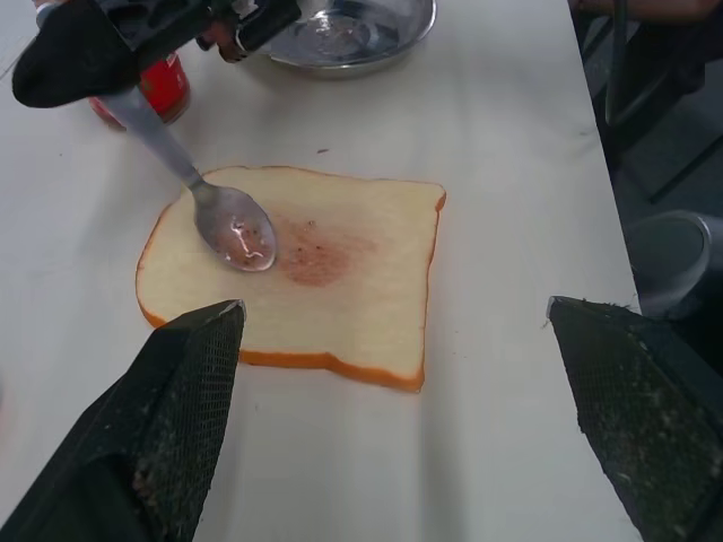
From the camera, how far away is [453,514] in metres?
0.160

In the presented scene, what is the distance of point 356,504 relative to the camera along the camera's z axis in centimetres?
16.2

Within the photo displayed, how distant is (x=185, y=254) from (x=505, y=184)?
6.72 inches

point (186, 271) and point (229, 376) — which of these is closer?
point (229, 376)

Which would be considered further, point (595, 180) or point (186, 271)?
point (595, 180)

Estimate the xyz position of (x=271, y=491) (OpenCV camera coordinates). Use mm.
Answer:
(-33, 81, 164)

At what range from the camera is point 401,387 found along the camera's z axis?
18.2 cm

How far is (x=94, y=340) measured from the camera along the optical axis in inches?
7.72

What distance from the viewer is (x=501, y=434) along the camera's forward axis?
175 mm

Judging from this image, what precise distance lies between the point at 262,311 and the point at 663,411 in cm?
15.4

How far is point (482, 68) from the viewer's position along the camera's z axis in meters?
0.301

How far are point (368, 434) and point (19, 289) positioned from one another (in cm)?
17.8

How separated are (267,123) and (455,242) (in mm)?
138

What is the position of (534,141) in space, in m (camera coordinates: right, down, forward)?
(0.103, -0.079, 0.264)

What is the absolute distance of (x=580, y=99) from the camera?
0.286 metres

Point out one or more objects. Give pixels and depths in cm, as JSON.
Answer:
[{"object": "round steel dish", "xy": [407, 33], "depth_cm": 30.6}, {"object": "jam jar", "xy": [158, 95], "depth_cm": 25.4}]

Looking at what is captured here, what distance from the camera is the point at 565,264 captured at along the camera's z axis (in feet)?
0.713

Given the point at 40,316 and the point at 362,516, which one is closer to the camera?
the point at 362,516
